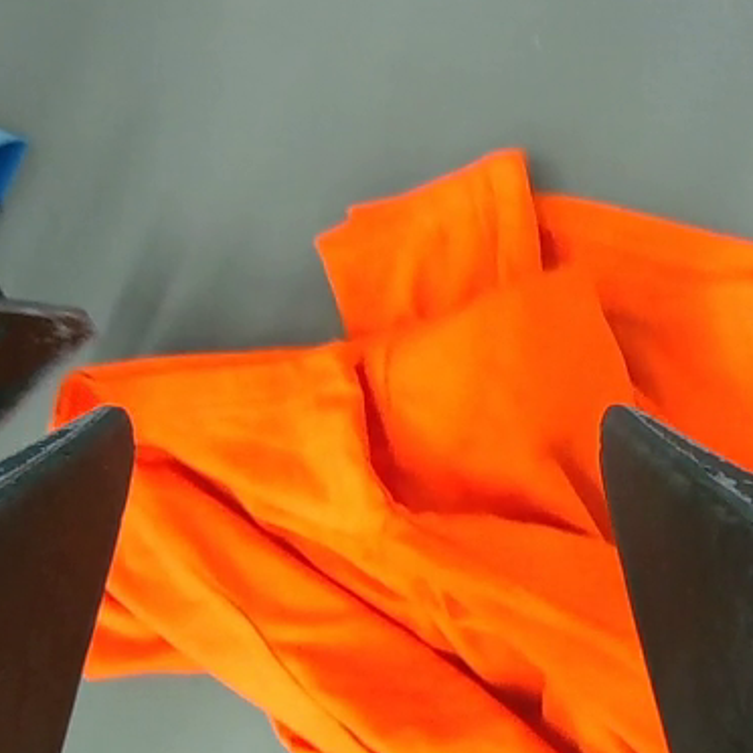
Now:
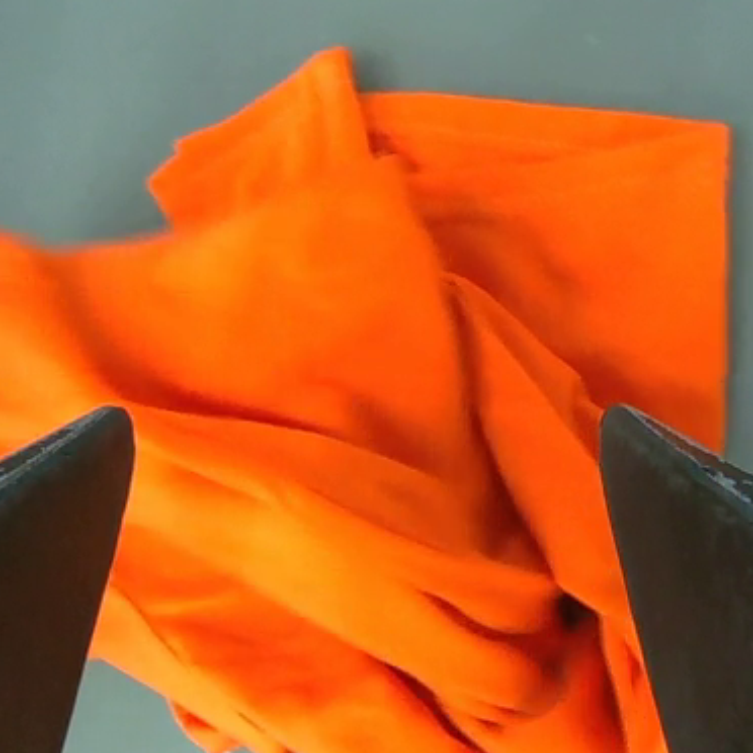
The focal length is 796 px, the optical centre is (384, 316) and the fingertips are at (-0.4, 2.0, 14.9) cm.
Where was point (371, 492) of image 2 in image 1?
[538, 559]
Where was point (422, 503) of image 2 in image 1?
[590, 569]
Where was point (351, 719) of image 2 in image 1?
out of view
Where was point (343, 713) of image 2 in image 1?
[471, 750]
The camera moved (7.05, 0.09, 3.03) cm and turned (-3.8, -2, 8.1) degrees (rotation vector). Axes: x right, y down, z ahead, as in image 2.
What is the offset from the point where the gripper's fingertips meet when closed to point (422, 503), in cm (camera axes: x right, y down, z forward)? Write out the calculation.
In image 1: (590, 569)
Lens distortion: small
With the camera's turn undone = (590, 569) rotated by (3.8, 2, -8.1) degrees = (646, 481)
Shift in x = 646 - 422 = 224 px
Pixels from centre = 646 - 384 = 262 px
Depth = (focal length × move right - pixels from centre × move ahead) / shift = (796 × 7.05 - 262 × 3.03) / 224 = (5611.8 - 793.86) / 224 = 4817.94 / 224 = 21.5 cm
Right of the camera = (x - centre x) × depth / focal length = (422 - 384) × 21.5 / 796 = 1.0 cm
Down from the camera = (y - centre y) × depth / focal length = (503 - 316) × 21.5 / 796 = 5.1 cm
From the fingertips = (right, down, depth) - fingertips = (1.0, 5.1, 21.5) - (-0.4, 2.0, 14.9) = (1.4, 3.1, 6.6) cm
Is that point where the fingertips would close? no
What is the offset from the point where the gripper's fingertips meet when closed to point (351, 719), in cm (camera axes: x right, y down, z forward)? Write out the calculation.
In image 1: out of view, so can't triangulate
Depth by eye ≈ 23.9 cm
Right of the camera = (x - centre x) × depth / focal length = (351 - 384) × 23.9 / 796 = -1.0 cm
Down from the camera = (y - centre y) × depth / focal length = (719 - 316) × 23.9 / 796 = 12.1 cm
From the fingertips = (right, down, depth) - fingertips = (-1.0, 12.1, 23.9) - (-0.4, 2.0, 14.9) = (-0.6, 10.1, 9.0) cm
Is that point where the fingertips would close? no
